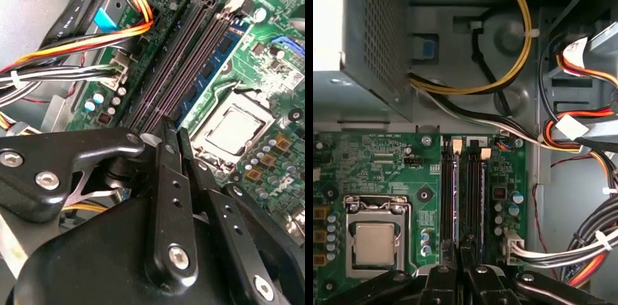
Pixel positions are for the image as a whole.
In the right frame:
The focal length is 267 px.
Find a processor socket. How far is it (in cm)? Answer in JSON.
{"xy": [377, 242], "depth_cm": 20.5}
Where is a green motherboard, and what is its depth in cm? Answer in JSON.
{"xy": [382, 165], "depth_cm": 21.1}
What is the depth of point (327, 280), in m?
0.210
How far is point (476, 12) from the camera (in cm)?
22.0
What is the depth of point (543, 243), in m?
0.216
